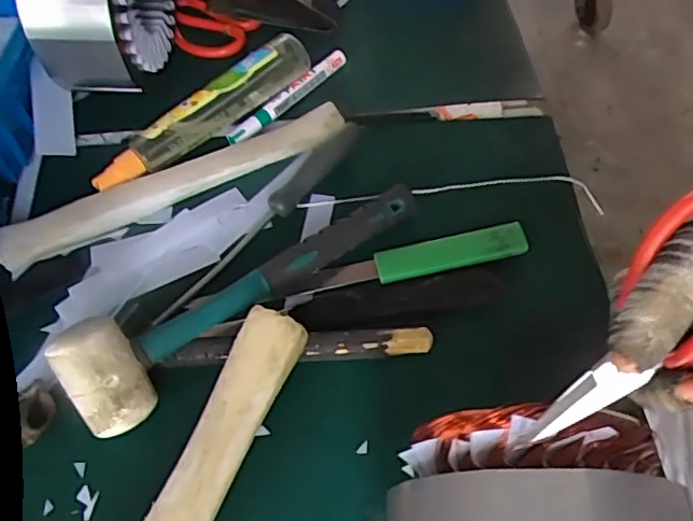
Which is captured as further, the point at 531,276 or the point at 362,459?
the point at 531,276

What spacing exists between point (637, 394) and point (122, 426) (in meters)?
0.30

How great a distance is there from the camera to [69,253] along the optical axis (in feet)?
1.63

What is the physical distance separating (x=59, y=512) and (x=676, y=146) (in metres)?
1.38

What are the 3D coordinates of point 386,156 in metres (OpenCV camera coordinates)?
(0.035, -0.089, 0.530)

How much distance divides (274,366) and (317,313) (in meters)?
0.07

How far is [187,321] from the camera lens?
0.43 m

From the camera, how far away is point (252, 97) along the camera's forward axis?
556 mm

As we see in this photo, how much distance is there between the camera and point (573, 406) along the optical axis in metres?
0.28

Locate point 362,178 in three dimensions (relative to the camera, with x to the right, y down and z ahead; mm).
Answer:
(13, -70, 526)

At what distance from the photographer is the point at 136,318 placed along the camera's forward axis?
447 millimetres

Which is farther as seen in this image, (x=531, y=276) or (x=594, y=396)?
(x=531, y=276)

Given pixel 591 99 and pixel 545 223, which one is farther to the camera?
pixel 591 99

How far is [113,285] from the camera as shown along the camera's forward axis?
48.7 centimetres

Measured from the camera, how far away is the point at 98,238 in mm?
503

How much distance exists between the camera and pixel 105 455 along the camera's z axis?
1.392ft

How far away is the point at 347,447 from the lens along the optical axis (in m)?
0.42

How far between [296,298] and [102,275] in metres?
0.16

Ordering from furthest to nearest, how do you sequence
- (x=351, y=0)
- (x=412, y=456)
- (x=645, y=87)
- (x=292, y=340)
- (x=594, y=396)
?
(x=645, y=87), (x=351, y=0), (x=292, y=340), (x=412, y=456), (x=594, y=396)

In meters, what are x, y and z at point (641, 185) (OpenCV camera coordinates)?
(0.622, -0.157, 1.301)

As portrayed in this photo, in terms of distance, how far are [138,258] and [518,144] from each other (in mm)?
339

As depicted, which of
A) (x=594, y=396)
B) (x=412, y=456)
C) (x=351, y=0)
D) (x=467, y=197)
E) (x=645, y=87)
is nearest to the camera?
(x=594, y=396)

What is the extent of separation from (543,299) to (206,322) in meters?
0.24
